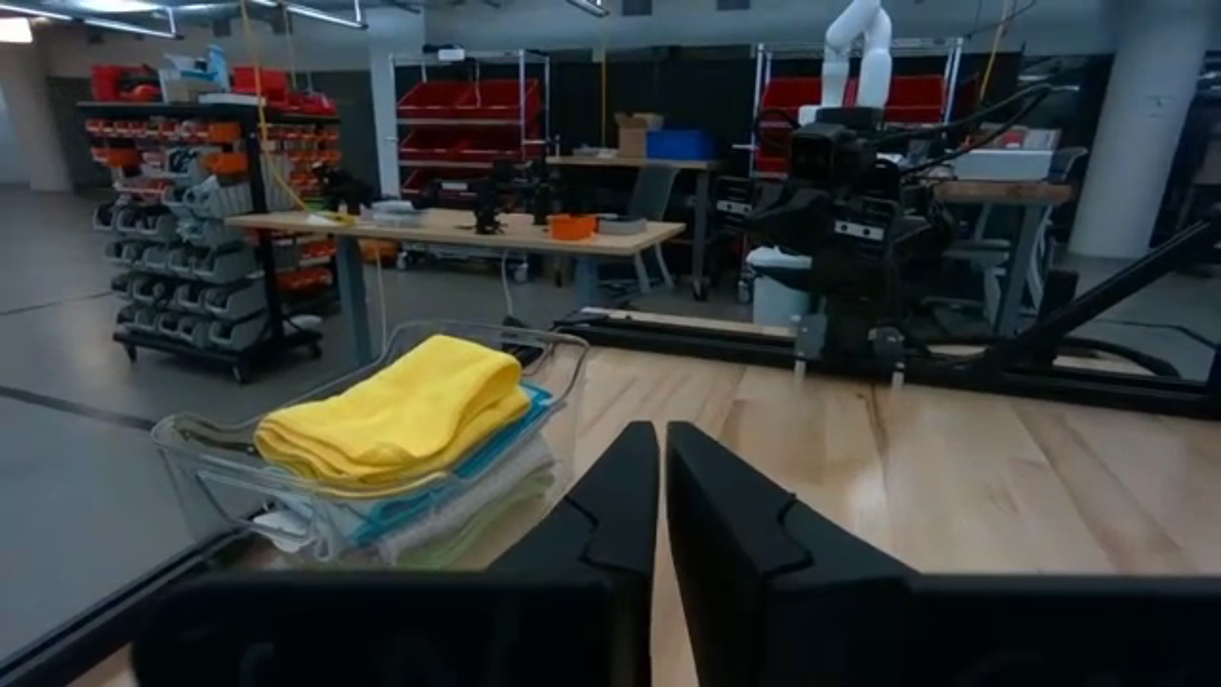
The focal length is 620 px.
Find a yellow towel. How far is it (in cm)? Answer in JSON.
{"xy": [399, 413], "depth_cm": 40.0}
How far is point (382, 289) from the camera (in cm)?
403.0
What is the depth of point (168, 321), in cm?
323.1
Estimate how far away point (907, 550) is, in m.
0.417
